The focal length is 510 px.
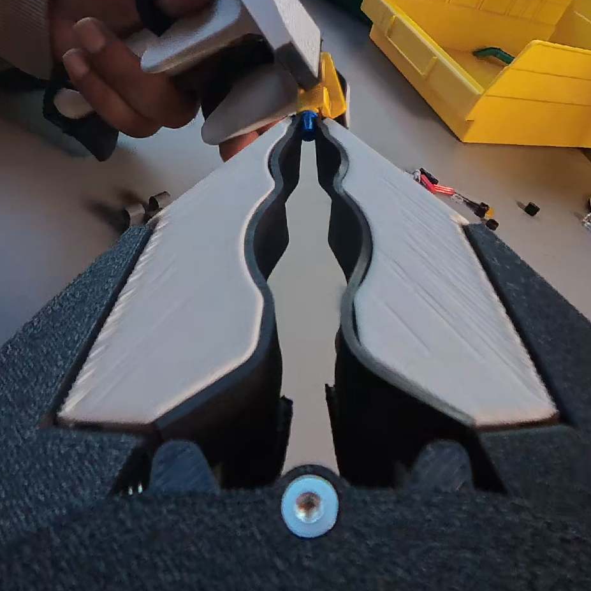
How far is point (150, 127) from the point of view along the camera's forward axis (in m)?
0.23

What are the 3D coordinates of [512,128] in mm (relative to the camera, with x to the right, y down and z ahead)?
(187, -146, 411)

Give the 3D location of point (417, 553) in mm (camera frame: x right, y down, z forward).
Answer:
(12, 23, 55)

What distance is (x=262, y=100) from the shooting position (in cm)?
18.7

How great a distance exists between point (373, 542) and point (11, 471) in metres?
0.04

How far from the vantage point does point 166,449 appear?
66mm

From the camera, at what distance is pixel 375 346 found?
0.250ft

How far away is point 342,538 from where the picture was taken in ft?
0.19

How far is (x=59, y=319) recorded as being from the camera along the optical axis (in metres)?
0.08

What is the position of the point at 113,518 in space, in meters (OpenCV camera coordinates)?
(-0.018, 0.020, 0.058)

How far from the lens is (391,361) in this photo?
7.4cm

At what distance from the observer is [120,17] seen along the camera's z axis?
0.707 feet

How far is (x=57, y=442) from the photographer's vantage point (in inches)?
2.68
